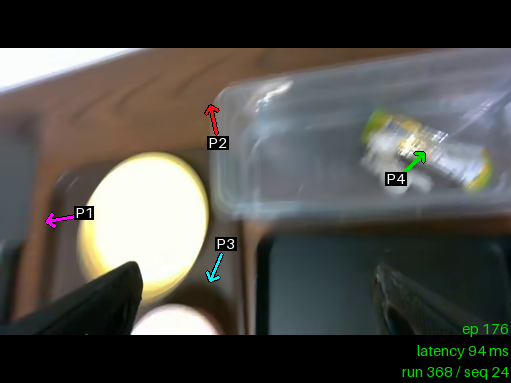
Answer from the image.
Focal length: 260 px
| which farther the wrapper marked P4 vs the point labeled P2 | point labeled P2 |
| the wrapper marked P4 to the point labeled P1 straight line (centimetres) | 52 |
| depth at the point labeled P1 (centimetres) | 40 |
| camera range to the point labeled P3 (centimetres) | 33 |
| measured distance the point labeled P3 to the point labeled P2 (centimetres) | 25 |
